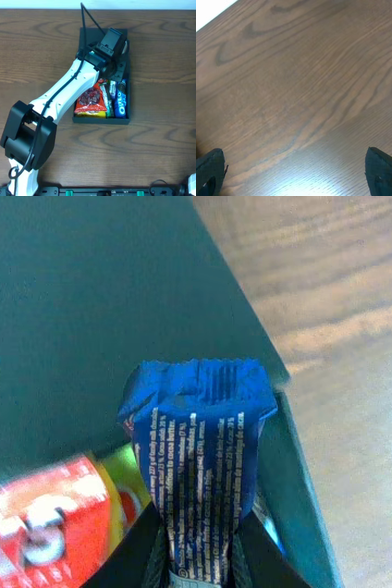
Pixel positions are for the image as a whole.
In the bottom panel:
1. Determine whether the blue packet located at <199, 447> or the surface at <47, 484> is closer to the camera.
Going with the blue packet located at <199, 447>.
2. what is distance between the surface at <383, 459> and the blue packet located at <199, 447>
216 mm or so.
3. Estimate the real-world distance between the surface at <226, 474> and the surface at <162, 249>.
121 mm
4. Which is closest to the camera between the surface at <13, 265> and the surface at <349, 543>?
The surface at <13, 265> is nearer the lens.
